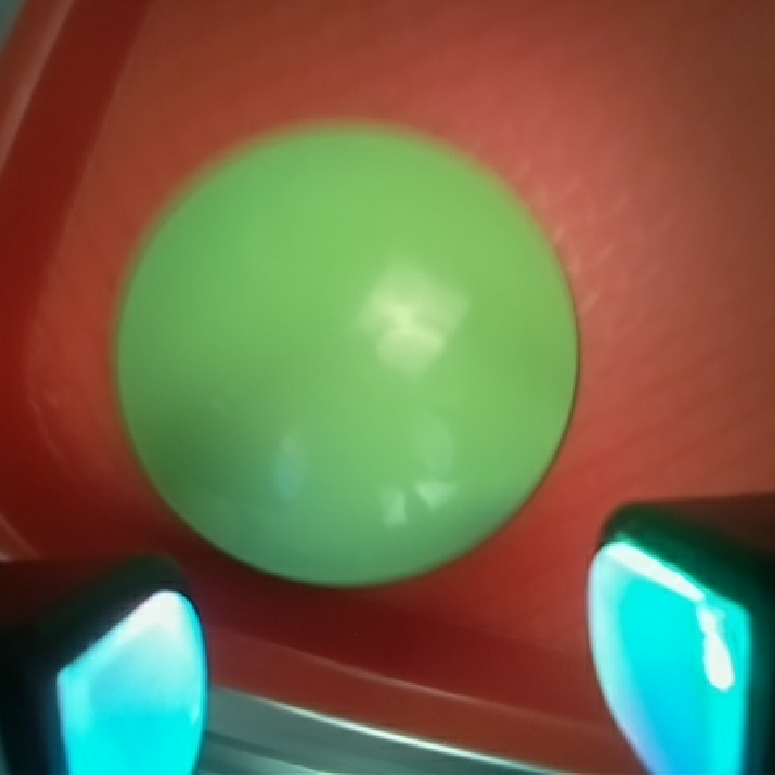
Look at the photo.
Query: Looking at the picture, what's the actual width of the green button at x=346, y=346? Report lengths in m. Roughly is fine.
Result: Approx. 0.07m
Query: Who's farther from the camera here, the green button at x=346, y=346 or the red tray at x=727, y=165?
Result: The red tray
